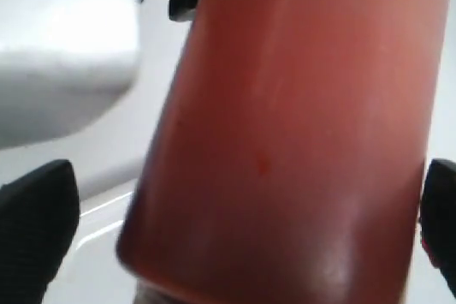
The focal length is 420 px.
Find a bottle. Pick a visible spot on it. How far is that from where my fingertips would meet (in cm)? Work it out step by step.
Where the fingertips would meet: at (248, 210), depth ≈ 12.0 cm
Bottle: at (294, 119), depth ≈ 9.0 cm
Ahead = object depth − fingertip depth = 9.0 − 12.0 = -3.0 cm
Right of the fingertips ≈ 0.9 cm
Down from the fingertips ≈ -2.8 cm
Distance = √(ahead² + right² + down²) = √((-3.0)² + 0.9² + (-2.8)²) = 4.2 cm
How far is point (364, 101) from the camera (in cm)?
9.3
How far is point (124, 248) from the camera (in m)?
0.099
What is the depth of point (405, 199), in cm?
9.6
